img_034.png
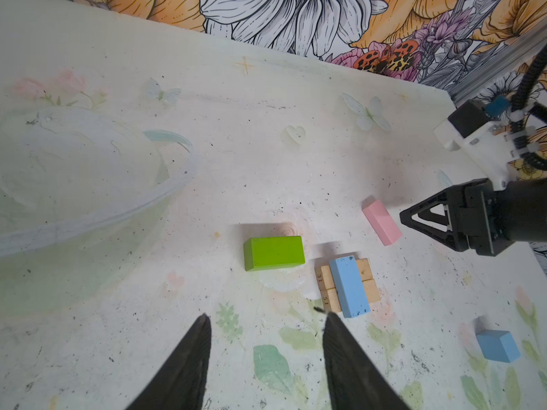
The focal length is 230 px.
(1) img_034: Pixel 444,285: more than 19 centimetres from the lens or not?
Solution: yes
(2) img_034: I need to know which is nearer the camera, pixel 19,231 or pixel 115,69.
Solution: That's pixel 19,231.
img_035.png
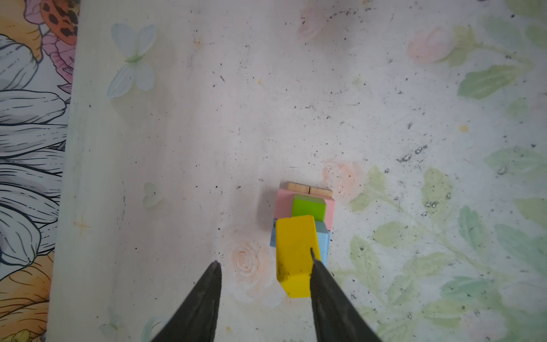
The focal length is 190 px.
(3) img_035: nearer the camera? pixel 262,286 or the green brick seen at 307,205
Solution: The green brick seen at 307,205 is closer.
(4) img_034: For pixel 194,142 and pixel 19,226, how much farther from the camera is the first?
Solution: The gap is 9.0 centimetres.
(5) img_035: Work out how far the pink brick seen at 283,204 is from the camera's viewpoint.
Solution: It's roughly 20.5 centimetres from the lens.
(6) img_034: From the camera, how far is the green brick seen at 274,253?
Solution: 24.5 centimetres or so.
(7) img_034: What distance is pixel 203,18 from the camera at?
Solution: Approximately 35.5 centimetres.
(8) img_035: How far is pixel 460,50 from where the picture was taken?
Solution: 19.7 centimetres from the camera.
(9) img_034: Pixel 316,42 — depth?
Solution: Looks like 43.5 centimetres.
